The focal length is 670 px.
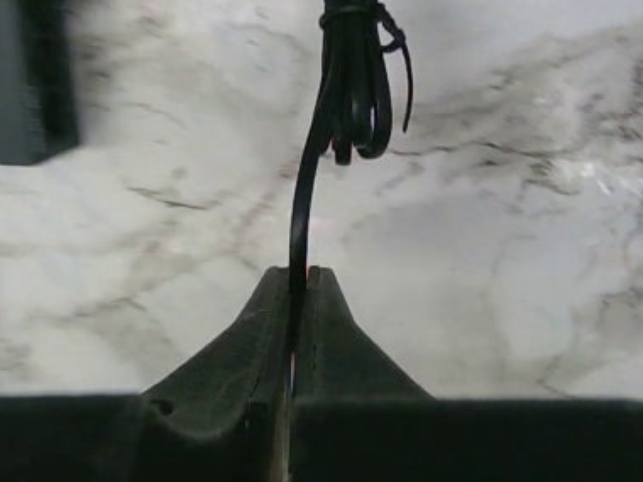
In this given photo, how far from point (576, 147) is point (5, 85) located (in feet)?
0.496

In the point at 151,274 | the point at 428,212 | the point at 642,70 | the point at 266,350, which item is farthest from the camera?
the point at 151,274

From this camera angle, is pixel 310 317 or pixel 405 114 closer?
pixel 310 317

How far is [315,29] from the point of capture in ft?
0.579

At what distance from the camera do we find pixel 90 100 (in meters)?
0.196

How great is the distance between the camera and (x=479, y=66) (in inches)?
6.77

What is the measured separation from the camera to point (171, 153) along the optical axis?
0.646ft

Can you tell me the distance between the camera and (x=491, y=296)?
194 millimetres

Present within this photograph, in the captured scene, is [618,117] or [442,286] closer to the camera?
[618,117]

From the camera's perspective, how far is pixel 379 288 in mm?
200

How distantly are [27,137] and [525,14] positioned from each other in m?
0.134

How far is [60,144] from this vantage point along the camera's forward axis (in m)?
0.189

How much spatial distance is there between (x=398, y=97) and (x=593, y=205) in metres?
0.061

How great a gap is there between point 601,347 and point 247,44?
0.133 metres

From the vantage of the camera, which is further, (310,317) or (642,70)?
(642,70)

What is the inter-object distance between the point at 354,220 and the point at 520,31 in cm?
6.9

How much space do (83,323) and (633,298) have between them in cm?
17.2

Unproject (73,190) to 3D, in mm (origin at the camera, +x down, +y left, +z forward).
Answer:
(-16, 77, 208)

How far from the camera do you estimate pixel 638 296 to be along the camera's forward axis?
18.6 centimetres

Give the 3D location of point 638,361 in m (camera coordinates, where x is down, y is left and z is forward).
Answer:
(0.035, -0.092, 0.192)

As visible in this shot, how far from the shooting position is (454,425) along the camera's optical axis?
3.4 cm

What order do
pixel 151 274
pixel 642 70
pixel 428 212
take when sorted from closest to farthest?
pixel 642 70
pixel 428 212
pixel 151 274

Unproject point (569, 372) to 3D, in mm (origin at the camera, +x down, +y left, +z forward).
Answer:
(39, -73, 198)
